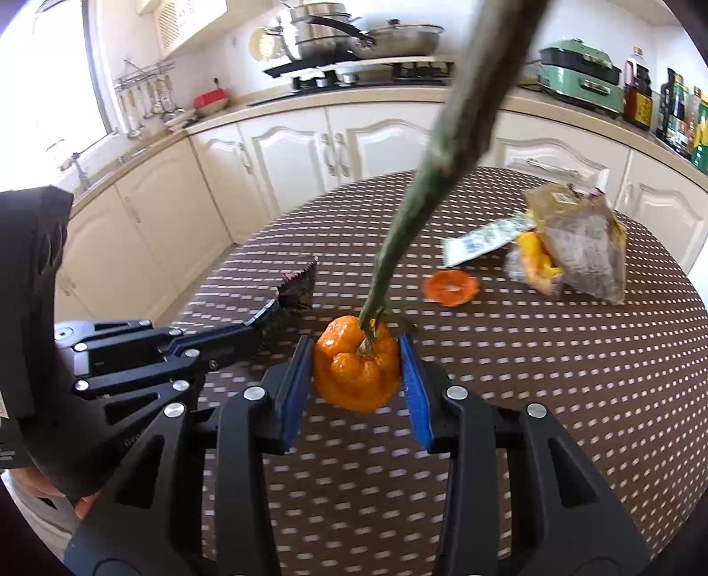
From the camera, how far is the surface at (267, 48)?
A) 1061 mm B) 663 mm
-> A
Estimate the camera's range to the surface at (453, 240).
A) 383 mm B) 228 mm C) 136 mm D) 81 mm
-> B
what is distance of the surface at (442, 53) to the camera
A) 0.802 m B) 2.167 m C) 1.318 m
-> A
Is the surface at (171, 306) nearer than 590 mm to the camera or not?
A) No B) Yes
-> A
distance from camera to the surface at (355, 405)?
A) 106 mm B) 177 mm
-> A
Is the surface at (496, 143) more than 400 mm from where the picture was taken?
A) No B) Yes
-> B
